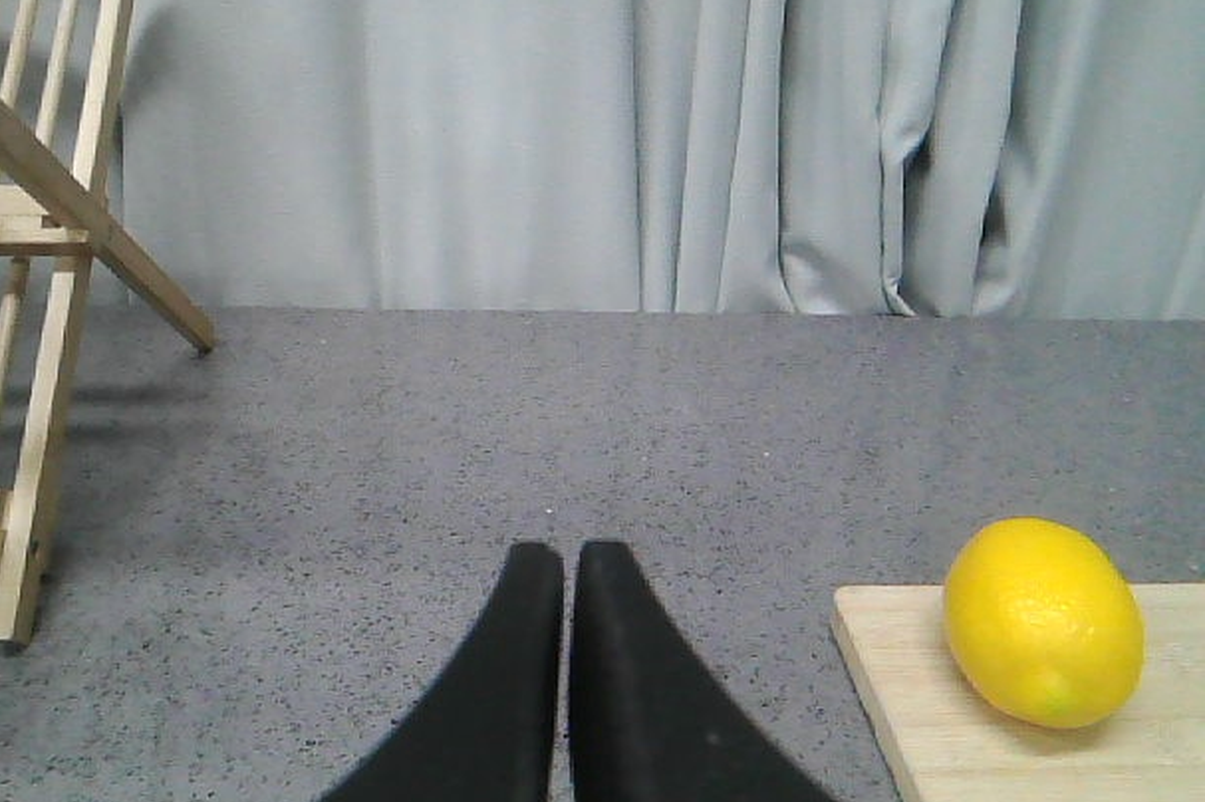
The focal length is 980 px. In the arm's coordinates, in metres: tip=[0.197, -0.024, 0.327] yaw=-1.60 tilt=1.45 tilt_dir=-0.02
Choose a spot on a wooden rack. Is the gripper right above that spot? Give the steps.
Wooden rack: at (22, 276)
Where the gripper would land: below the image
Offset right in the image ≈ -0.258 m
Offset up in the image ≈ 0.349 m
Image right, in the arm's axes = (cos(yaw), sin(yaw)) = (cos(-1.60), sin(-1.60)) = (-0.029, -1.000)
Image up, in the arm's axes = (-sin(yaw), cos(yaw)) = (1.000, -0.029)
Move = offset right × image right + offset up × image up = -0.258 × (-0.029, -1.000) + 0.349 × (1.000, -0.029) = (0.356, 0.248) m
Goal = tip + move = (0.197, -0.024) + (0.356, 0.248) = (0.553, 0.224) m
Length of the move = √(0.356² + 0.248²) = 0.434 m
Lined up (within 0.02 m)? 0.434 ≥ 0.02, so no
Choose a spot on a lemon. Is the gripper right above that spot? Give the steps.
Lemon: at (1045, 620)
Where the gripper would land: below the image
Offset right in the image ≈ 0.171 m
Offset up in the image ≈ 0.171 m
Image right, in the arm's axes = (cos(yaw), sin(yaw)) = (cos(-1.60), sin(-1.60)) = (-0.029, -1.000)
Image up, in the arm's axes = (-sin(yaw), cos(yaw)) = (1.000, -0.029)
Move = offset right × image right + offset up × image up = 0.171 × (-0.029, -1.000) + 0.171 × (1.000, -0.029) = (0.166, -0.176) m
Goal = tip + move = (0.197, -0.024) + (0.166, -0.176) = (0.363, -0.200) m
Length of the move = √(0.166² + (-0.176)²) = 0.242 m
Lined up (within 0.02 m)? 0.242 ≥ 0.02, so no
